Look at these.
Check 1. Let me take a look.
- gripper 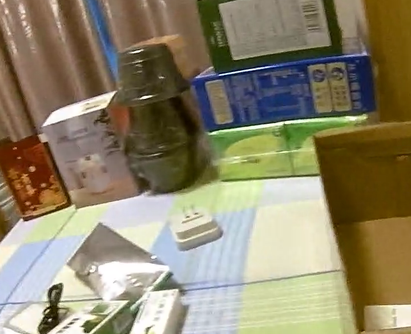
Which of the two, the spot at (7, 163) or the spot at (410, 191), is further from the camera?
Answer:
The spot at (7, 163).
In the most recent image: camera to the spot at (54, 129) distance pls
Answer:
73.1 cm.
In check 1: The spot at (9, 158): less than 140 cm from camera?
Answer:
Yep.
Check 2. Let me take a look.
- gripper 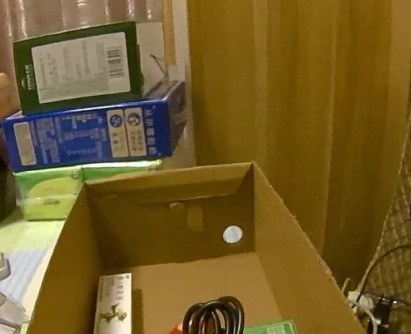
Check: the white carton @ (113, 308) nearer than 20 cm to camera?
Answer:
Nope.
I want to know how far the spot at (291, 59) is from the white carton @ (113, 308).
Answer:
62.1 cm.
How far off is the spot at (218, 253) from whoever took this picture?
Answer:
55.0 cm.
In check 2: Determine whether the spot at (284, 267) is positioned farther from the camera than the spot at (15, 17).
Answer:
Nope.
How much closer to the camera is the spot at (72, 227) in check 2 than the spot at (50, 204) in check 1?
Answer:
38.2 cm.
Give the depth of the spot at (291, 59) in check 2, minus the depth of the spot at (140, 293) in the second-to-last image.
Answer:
36.9 cm.
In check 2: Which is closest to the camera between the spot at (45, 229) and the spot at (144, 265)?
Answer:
The spot at (144, 265).
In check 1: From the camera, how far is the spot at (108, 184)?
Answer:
76.7 cm.
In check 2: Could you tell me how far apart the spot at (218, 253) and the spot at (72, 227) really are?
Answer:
20.8 cm.
